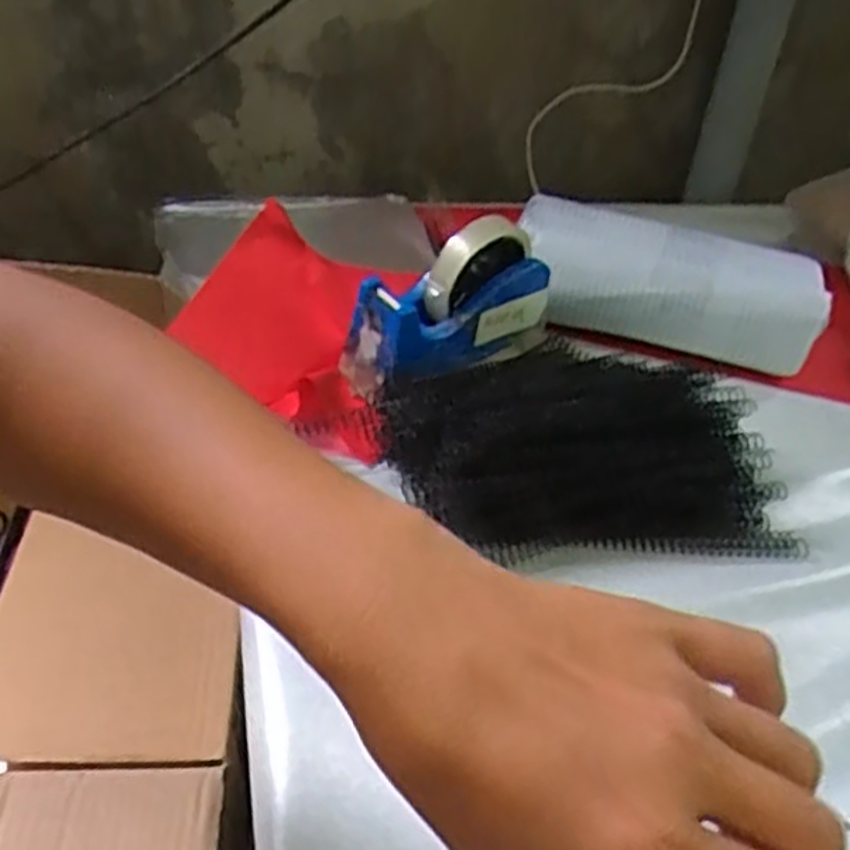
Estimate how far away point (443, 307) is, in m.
0.597
